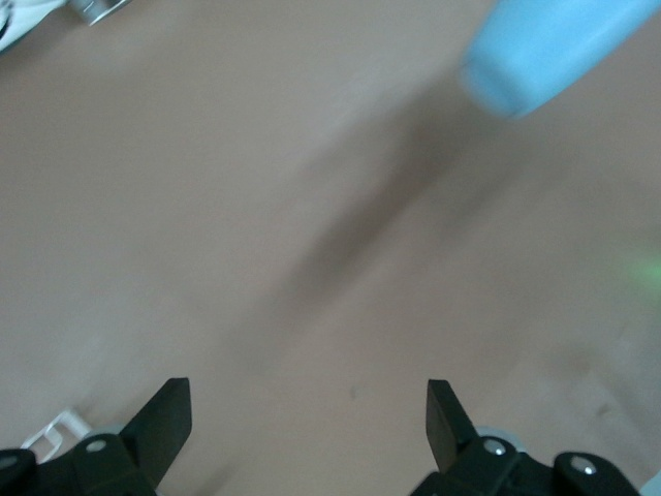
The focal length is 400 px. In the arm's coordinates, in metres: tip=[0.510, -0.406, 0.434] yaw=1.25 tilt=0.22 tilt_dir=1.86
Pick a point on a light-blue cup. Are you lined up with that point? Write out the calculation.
Light-blue cup: at (533, 47)
Spot straight below the gripper: (273, 307)
Offset right in the image: about 0.202 m
Offset up in the image: about 0.233 m
Image right, in the arm's axes = (cos(yaw), sin(yaw)) = (cos(1.25), sin(1.25)) = (0.315, 0.949)
Image up, in the arm's axes = (-sin(yaw), cos(yaw)) = (-0.949, 0.315)
Move = offset right * image right + offset up * image up = 0.202 * (0.315, 0.949) + 0.233 * (-0.949, 0.315) = (-0.157, 0.265) m
New position = tip + move = (0.510, -0.406) + (-0.157, 0.265) = (0.353, -0.141) m
Distance to move = sqrt((-0.157)^2 + 0.265^2) = 0.308 m
Lined up (within 0.02 m)? 0.308 >= 0.02, so no
